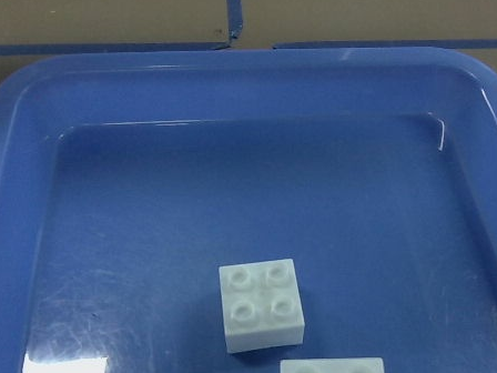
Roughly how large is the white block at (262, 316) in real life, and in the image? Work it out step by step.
Actual size ≈ 3.6 cm
Edges: (255, 263), (267, 346)
Size in pixels = √((267 - 255)² + (346 - 263)²) = 84 px
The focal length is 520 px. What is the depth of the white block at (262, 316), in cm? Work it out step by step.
Distance from the camera = focal length · actual size / size in pixels = 520 · 3.6 / 84 = 22.3 cm
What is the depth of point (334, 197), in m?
0.271
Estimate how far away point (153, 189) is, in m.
0.266
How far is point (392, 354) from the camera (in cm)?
22.5
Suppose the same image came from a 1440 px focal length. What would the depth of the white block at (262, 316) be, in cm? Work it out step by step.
Distance from the camera = focal length · actual size / size in pixels = 1440 · 3.6 / 84 = 61.7 cm
